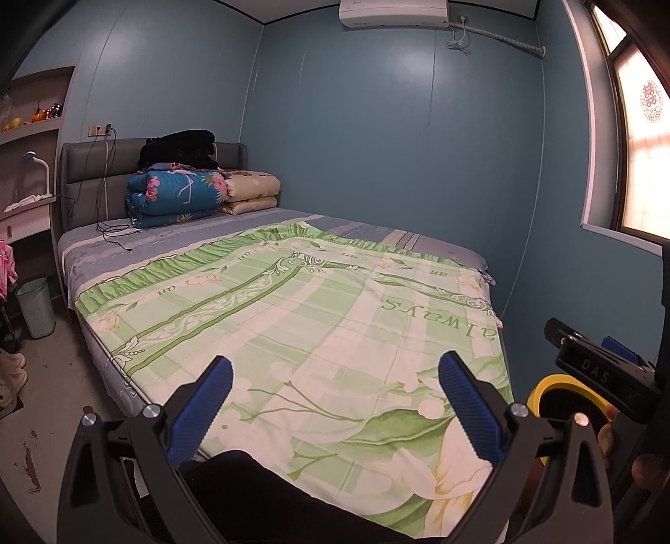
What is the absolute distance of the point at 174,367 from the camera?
0.362 metres

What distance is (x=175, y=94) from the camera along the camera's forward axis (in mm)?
1401

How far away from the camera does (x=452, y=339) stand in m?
0.563

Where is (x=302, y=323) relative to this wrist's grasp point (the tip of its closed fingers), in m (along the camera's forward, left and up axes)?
(0.442, 0.072, -0.053)

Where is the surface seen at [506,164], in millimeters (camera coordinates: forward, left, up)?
(1342, -1184, 831)

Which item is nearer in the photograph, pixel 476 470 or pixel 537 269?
pixel 476 470

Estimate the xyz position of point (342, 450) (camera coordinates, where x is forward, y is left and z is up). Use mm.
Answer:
(281, -9, -212)

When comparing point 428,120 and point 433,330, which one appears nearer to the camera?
point 433,330

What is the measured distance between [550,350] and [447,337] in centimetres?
66.5

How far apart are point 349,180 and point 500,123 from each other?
127.4 centimetres

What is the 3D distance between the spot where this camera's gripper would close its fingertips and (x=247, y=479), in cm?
20.7

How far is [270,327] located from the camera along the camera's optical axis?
541 millimetres

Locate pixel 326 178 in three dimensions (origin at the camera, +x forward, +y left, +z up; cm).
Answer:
(200.9, 6.9, 87.6)

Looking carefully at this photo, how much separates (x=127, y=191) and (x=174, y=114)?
2.741 ft

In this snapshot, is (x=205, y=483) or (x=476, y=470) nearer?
(x=205, y=483)

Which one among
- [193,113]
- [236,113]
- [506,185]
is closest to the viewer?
[506,185]

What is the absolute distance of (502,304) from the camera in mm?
1643

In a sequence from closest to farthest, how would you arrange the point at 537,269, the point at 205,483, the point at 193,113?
the point at 205,483 < the point at 537,269 < the point at 193,113

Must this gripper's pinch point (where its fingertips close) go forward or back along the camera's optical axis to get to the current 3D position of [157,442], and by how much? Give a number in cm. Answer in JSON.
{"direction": "back", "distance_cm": 7.9}

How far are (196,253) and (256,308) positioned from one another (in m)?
0.496

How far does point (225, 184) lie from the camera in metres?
1.620

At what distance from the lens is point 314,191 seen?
6.855 ft

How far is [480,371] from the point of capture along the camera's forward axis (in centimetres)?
45.6

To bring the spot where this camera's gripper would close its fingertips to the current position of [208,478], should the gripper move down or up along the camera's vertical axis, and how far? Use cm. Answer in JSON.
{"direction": "down", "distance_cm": 16.8}

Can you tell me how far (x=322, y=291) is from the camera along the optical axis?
0.741 m

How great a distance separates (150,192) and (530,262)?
229.8 centimetres

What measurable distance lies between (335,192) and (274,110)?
107.8 centimetres
